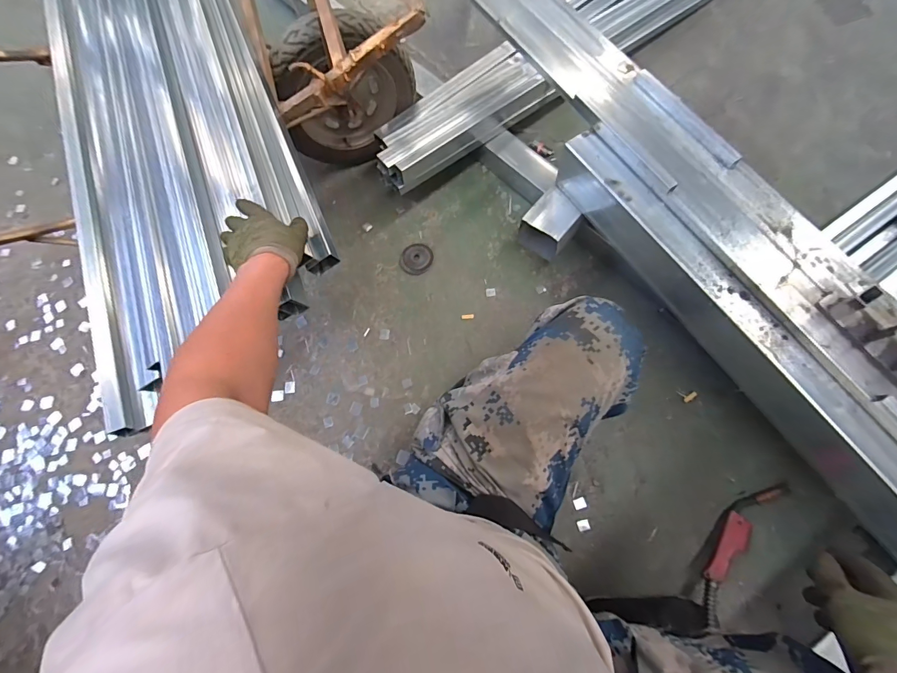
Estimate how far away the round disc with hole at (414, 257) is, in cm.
107.4
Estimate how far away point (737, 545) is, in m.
0.75
